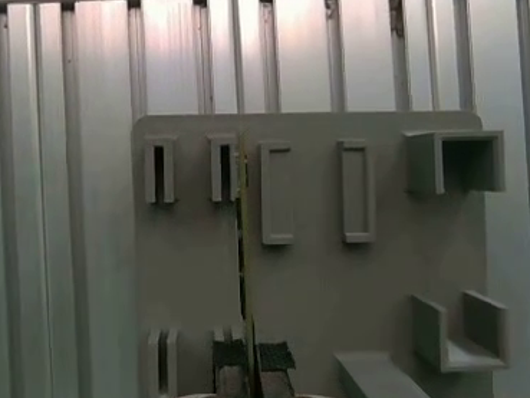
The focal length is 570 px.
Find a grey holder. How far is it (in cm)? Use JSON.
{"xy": [479, 349], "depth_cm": 31.1}
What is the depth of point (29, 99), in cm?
33.8
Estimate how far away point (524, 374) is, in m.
0.34
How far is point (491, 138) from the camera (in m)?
0.30
